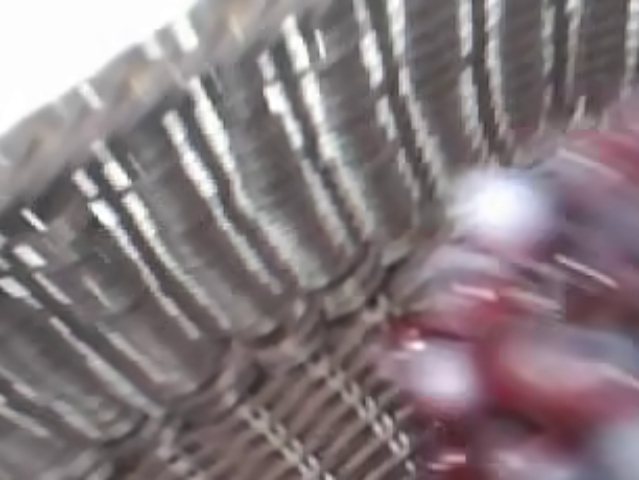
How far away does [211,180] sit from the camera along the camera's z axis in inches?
10.16

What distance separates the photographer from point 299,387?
0.274m

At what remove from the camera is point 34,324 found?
0.837ft

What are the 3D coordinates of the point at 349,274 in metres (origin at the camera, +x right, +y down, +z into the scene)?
(0.008, 0.010, 0.287)

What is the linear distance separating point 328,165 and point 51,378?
9.0 centimetres

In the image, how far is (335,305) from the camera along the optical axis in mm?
283

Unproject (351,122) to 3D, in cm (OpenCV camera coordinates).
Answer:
(0.9, -3.1, 27.0)

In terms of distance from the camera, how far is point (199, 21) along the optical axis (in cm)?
23.1

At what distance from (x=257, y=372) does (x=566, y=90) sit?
121 mm

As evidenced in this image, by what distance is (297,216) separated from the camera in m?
0.277

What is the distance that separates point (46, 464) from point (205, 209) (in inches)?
3.11

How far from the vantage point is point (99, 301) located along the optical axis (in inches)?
10.31

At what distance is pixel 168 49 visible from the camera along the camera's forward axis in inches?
9.06

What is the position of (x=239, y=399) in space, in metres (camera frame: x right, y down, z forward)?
(-0.022, 0.043, 0.274)

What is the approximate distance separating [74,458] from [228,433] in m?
0.041

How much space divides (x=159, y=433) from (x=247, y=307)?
0.041m

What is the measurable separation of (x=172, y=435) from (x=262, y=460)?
0.082 feet

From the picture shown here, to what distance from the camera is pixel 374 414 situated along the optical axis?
269 millimetres
